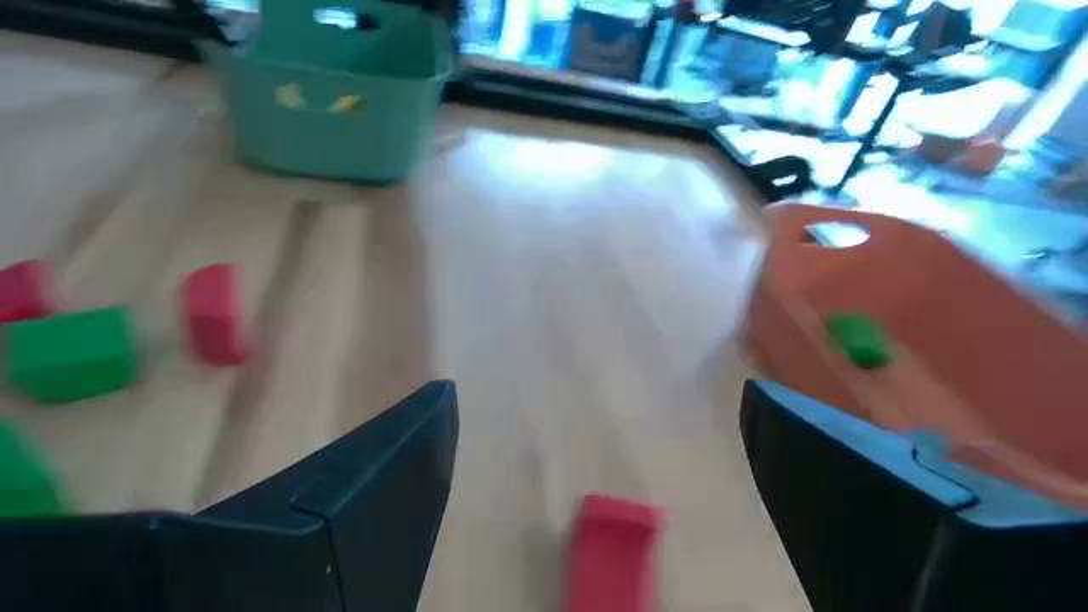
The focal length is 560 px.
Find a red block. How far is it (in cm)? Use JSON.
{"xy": [617, 526], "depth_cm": 19.9}
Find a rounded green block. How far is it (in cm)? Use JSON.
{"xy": [73, 357], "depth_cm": 20.7}
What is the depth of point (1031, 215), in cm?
363.0
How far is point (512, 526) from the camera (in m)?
0.220
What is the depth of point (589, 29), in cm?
320.5
